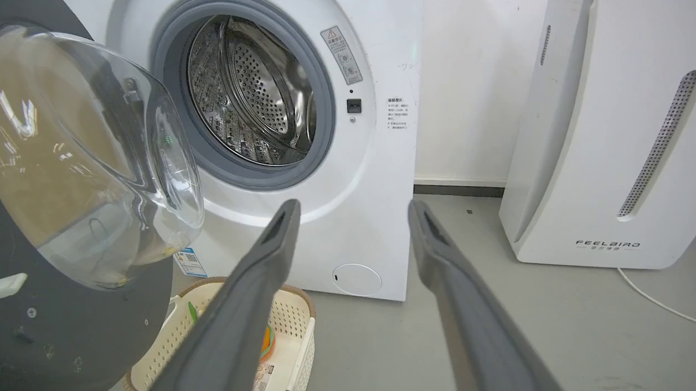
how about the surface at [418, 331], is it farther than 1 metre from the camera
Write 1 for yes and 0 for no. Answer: 0
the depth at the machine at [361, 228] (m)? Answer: 0.533 metres
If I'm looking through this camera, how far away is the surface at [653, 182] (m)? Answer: 0.521 metres
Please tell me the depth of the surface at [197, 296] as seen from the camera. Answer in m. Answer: 0.564 metres
